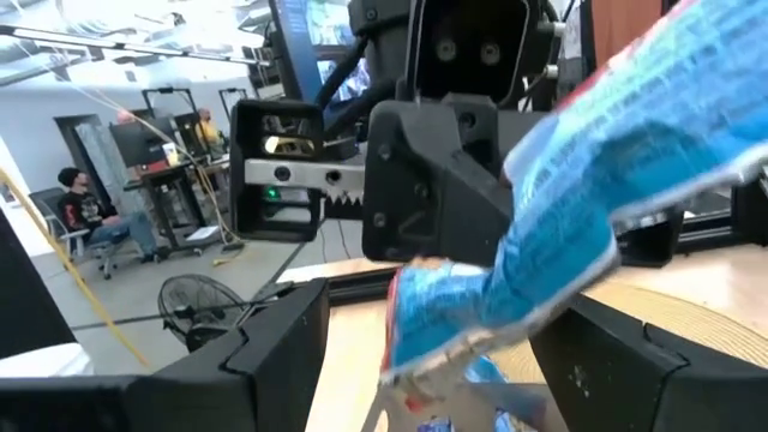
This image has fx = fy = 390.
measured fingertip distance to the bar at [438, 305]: 2.4 centimetres
